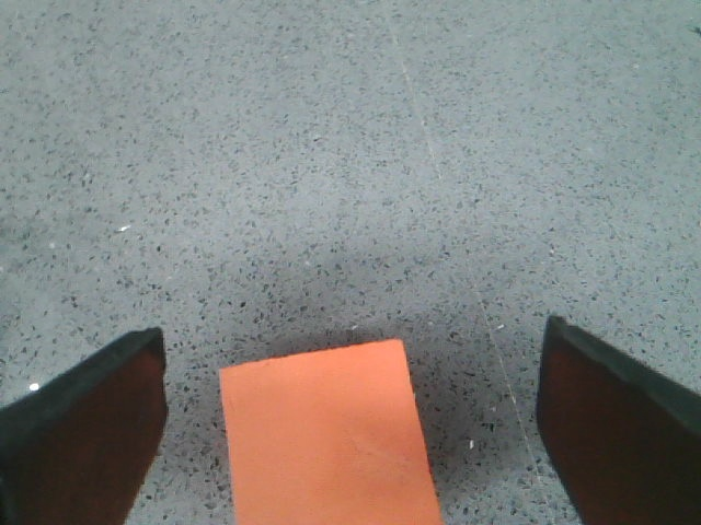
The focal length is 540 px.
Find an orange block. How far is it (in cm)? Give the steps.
Position in the image: (326, 447)
Edges: (230, 457), (421, 431)
Size in pixels = √((421 - 230)² + (457 - 431)²) = 193 px
Physical size ≈ 5.7 cm
Distance from the camera = focal length · physical size / size in pixels = 540 · 5.7 / 193 = 15.9 cm
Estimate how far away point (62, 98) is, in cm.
26.9
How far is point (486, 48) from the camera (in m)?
0.32
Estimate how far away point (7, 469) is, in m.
0.06
